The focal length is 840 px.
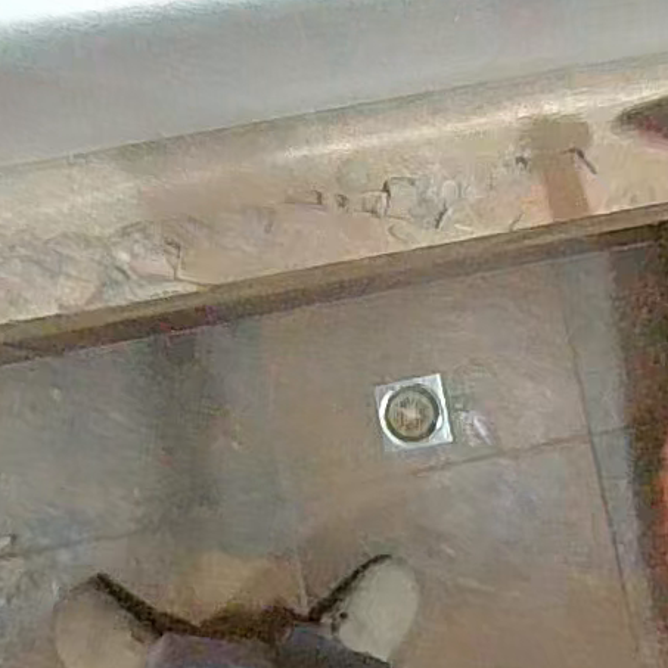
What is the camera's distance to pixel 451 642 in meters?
1.220

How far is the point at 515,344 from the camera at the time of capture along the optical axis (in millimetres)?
1255

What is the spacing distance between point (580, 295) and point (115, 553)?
76.9 centimetres

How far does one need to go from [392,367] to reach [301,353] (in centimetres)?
14.0

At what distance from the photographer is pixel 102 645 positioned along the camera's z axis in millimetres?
1175

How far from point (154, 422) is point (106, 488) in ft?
0.375

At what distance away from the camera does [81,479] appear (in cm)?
121.8

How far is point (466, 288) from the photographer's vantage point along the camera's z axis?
125.8 centimetres

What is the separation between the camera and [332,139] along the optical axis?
44.7cm

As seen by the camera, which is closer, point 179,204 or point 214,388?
point 179,204

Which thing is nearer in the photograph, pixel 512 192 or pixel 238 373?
pixel 512 192

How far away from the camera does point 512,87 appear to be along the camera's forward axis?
45.8 centimetres

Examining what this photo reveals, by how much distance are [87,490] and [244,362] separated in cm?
28.9

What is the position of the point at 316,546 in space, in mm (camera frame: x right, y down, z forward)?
(-26, 315, 1258)

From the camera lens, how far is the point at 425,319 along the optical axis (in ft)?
4.153

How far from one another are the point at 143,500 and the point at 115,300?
844 mm

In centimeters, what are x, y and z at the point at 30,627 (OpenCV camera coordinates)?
(-43.4, 41.9, 121.7)

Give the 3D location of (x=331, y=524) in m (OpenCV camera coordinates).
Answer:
(-0.004, 0.283, 1.260)

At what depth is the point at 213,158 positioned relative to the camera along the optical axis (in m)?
0.445

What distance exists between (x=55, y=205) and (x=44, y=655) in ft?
3.150

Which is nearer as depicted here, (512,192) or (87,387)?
(512,192)
